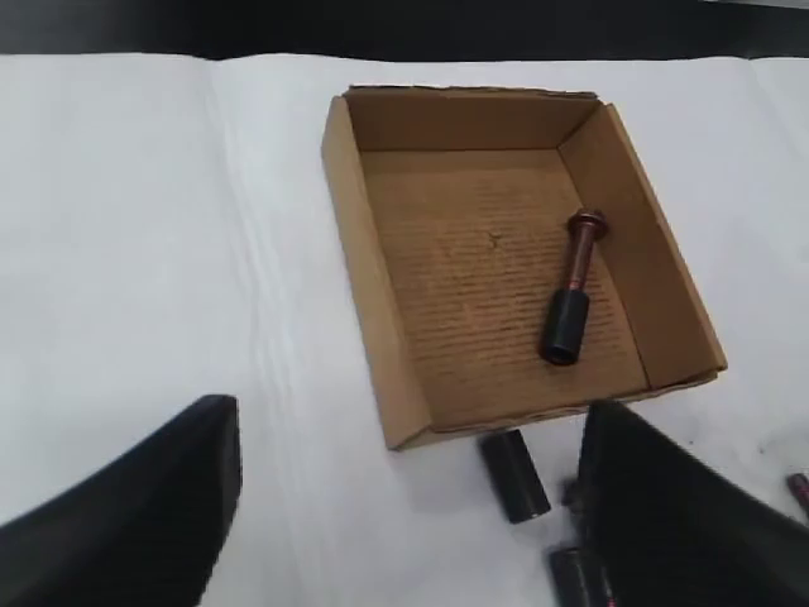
1. How much is the width of the black sleeve near <568, 297>, in cm? Round it.
2 cm.
2. What does the black sleeve near <568, 297> measure lengthwise?
(a) 4 cm
(b) 11 cm
(c) 6 cm
(d) 2 cm
a
3. What depth would a depth sensor at the camera report for the black sleeve near <568, 297>?
(a) 16 cm
(b) 30 cm
b
